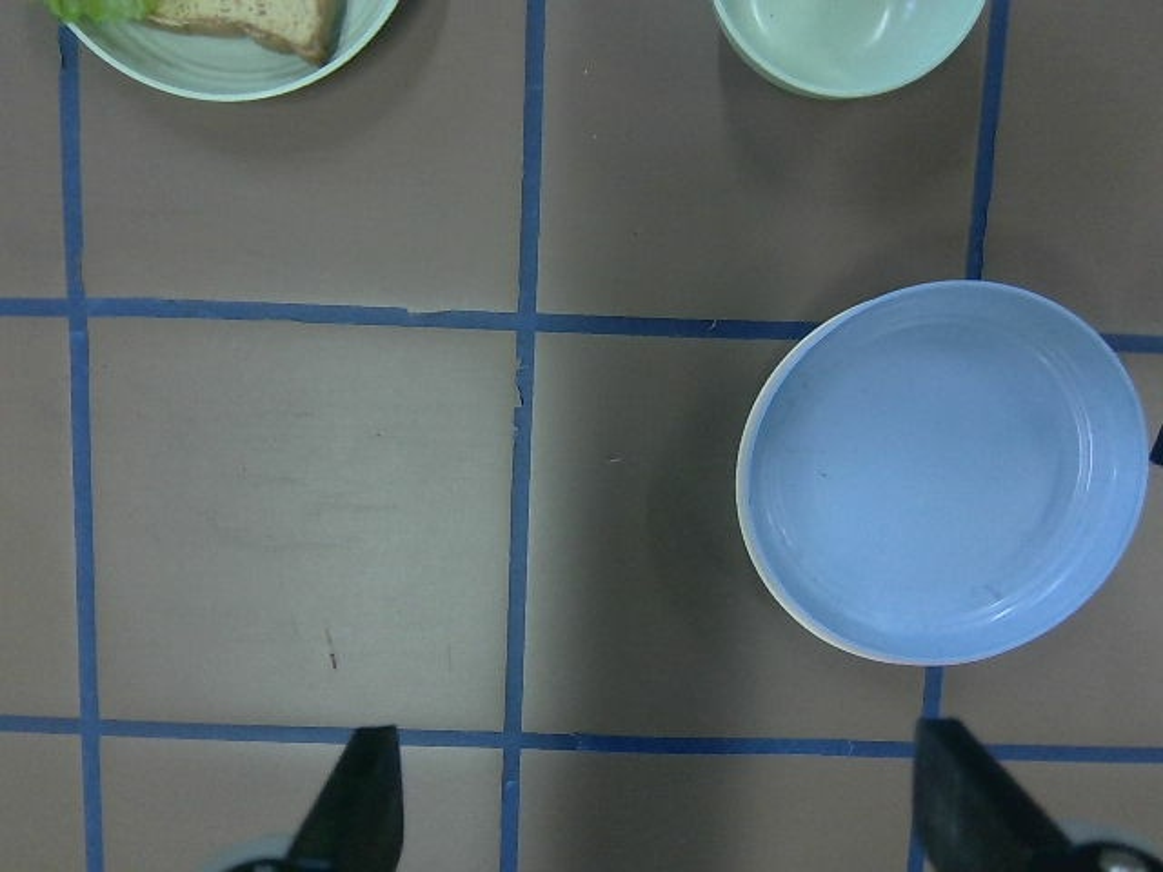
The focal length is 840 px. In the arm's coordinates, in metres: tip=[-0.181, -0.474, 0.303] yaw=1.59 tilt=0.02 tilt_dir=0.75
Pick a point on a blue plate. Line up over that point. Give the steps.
Blue plate: pixel (942, 476)
Where the gripper would land: (602, 474)
Error right in the image ≈ 0.191 m
Error up in the image ≈ -0.003 m
Image right, in the arm's axes = (cos(yaw), sin(yaw)) = (cos(1.59), sin(1.59)) = (-0.019, 1.000)
Image up, in the arm's axes = (-sin(yaw), cos(yaw)) = (-1.000, -0.019)
Move = error right · image right + error up · image up = 0.191 · (-0.019, 1.000) + (-0.003) · (-1.000, -0.019) = (-0.001, 0.191) m
Target = tip + move = (-0.181, -0.474) + (-0.001, 0.191) = (-0.182, -0.283) m
Distance to move = √((-0.001)² + 0.191²) = 0.191 m
Already lined up (within 0.02 m)? 0.191 ≥ 0.02, so no
